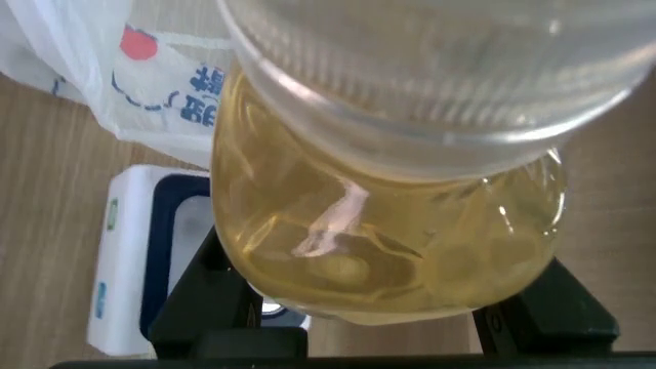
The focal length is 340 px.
Given 100 millimetres, is the spot at (138, 152) nearer the camera than that? Yes or no?
Answer:
No
Can you measure the spot at (185, 55) to the spot at (98, 249) in mm? Reply in plain English.
Answer:
A string stretched from the spot at (185, 55) to the spot at (98, 249) would measure 152 millimetres.
So how far away from us is the spot at (185, 55) in this picture in mm? Reply in plain English.
Answer:
Measured from the camera, the spot at (185, 55) is 256 millimetres away.
